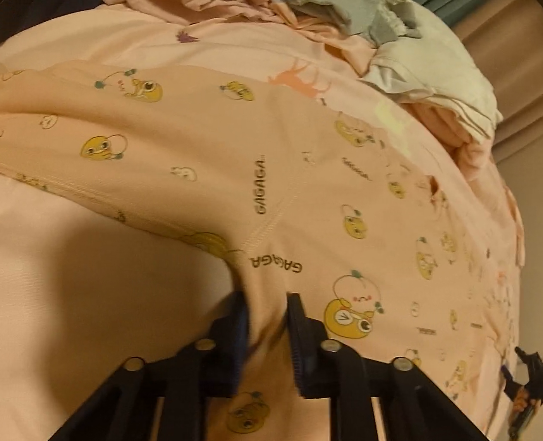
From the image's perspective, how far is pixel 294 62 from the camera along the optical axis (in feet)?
0.640

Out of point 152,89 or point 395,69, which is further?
point 395,69

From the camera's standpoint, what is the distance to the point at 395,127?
0.263 metres

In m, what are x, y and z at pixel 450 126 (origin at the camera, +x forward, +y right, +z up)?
(0.298, 0.300, 0.166)

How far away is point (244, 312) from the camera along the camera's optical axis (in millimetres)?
95

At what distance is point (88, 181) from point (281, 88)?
0.164 meters

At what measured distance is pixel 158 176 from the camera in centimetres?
10.7

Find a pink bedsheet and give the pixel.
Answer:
(56, 284)

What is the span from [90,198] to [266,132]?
0.370 feet

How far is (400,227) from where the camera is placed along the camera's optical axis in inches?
7.36

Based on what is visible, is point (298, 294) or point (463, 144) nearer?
point (298, 294)

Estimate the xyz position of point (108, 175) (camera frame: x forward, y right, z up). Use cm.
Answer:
(9.4, -7.8, 2.3)

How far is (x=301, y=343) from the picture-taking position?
0.258 ft

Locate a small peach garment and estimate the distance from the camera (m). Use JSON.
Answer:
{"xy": [230, 160], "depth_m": 0.130}

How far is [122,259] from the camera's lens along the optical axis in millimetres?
86

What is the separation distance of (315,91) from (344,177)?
10.3 cm

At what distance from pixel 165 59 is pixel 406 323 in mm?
267

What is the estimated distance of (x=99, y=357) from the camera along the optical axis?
0.212 ft

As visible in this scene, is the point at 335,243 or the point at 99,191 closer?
the point at 99,191
